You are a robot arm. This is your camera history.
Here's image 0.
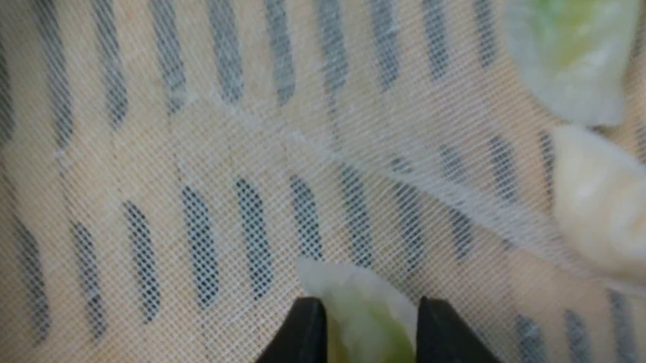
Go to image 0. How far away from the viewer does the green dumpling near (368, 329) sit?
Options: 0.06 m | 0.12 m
0.12 m
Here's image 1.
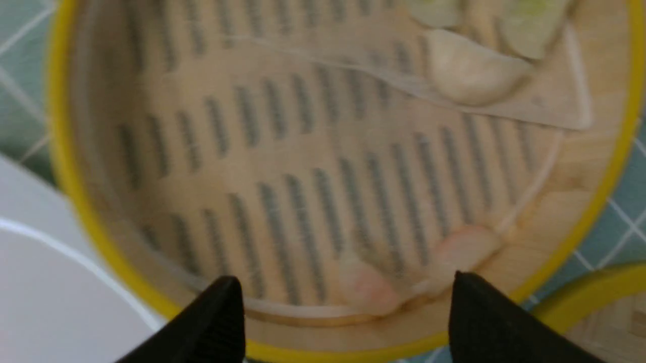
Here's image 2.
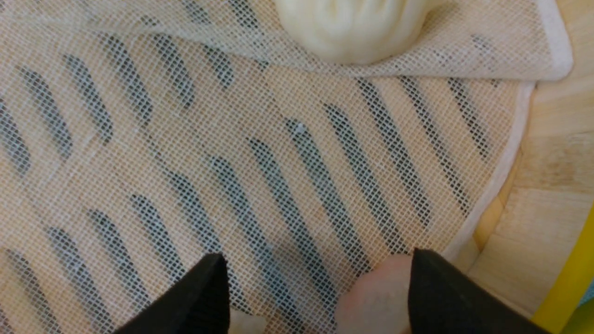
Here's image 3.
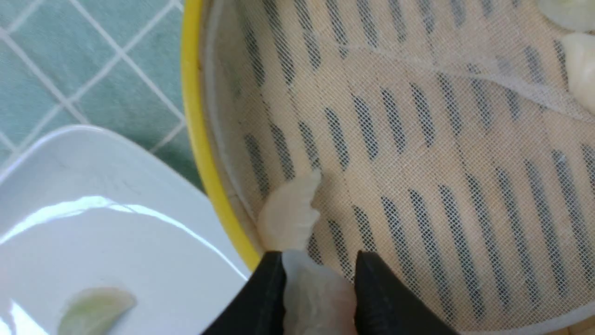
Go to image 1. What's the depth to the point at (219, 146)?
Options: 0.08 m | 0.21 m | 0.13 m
0.21 m
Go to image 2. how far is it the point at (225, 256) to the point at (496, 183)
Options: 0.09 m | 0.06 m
0.09 m
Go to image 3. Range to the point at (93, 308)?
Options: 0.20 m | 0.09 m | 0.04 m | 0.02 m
0.20 m
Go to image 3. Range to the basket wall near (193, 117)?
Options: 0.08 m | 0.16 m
0.16 m
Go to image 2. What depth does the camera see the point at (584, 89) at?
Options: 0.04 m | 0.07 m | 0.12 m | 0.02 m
0.12 m
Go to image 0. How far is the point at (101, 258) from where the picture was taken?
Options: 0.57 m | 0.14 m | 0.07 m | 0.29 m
0.14 m
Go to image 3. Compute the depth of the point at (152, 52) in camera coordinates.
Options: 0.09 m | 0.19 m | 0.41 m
0.19 m
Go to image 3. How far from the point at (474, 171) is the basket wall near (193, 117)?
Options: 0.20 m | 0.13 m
0.13 m
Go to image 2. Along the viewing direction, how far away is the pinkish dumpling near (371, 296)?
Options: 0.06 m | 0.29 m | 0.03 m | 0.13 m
0.13 m
